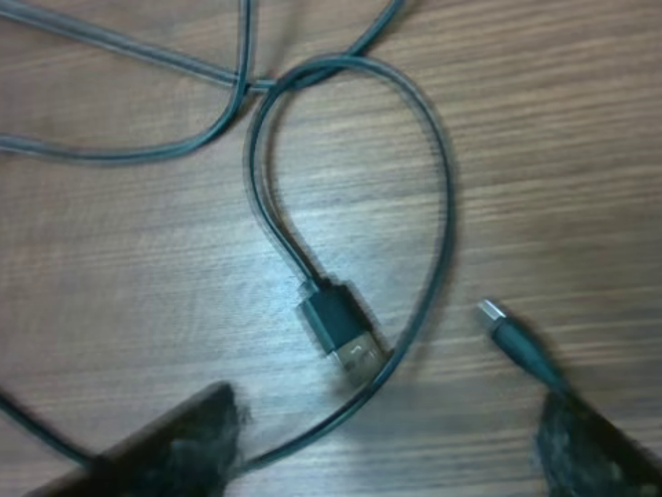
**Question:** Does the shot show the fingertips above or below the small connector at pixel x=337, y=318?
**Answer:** below

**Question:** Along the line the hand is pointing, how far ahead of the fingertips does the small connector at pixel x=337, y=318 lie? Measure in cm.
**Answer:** roughly 3.7 cm

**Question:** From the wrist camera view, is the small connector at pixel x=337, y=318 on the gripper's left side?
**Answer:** yes

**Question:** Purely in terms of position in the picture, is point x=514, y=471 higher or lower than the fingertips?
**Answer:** lower

